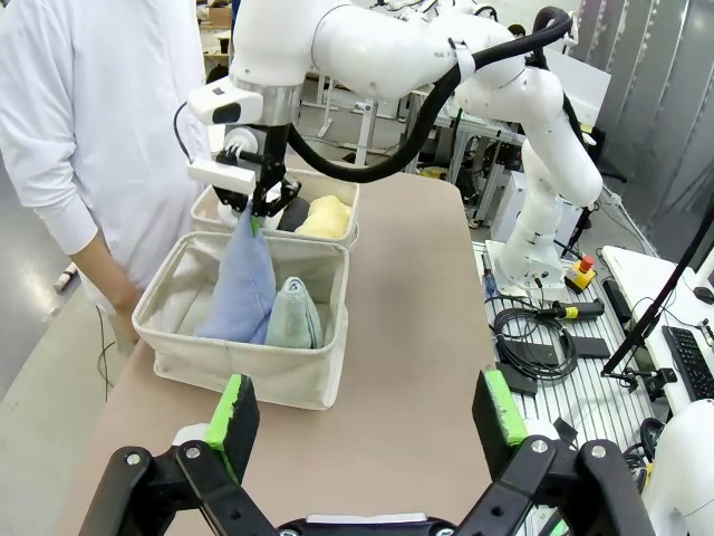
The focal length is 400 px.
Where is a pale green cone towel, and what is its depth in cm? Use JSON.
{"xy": [296, 316], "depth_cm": 47.7}
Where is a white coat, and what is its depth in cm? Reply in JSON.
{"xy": [90, 124], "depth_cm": 51.2}
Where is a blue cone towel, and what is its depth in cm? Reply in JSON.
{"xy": [242, 288], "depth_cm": 53.6}
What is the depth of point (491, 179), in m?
2.55
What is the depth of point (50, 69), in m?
0.41
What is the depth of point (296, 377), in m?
0.52
